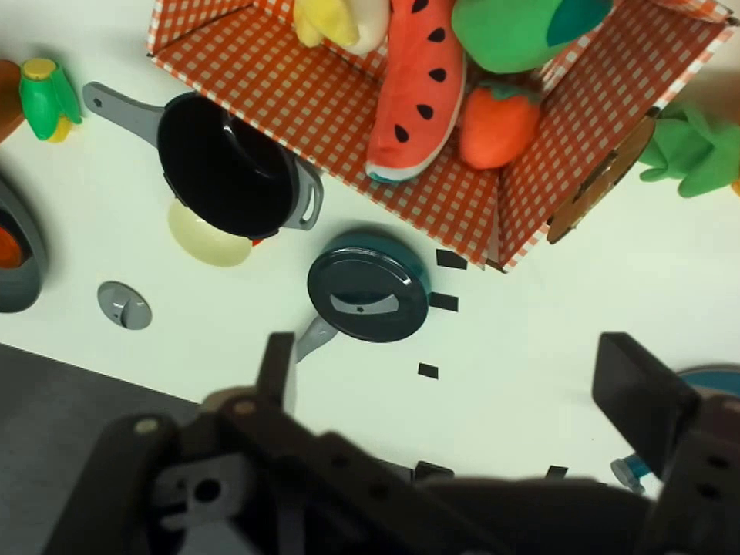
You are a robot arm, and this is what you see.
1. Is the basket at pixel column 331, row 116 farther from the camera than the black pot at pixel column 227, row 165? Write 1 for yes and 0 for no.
0
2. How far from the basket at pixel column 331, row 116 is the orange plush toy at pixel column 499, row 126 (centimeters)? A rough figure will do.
I get 11 centimeters.
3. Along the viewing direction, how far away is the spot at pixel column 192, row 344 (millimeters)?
Close to 698 millimeters.
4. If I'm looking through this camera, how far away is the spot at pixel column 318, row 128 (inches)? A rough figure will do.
I'd say 15 inches.
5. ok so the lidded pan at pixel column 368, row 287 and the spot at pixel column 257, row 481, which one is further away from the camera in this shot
The lidded pan at pixel column 368, row 287 is the more distant one.
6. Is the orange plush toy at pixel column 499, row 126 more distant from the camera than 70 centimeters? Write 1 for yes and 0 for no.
0
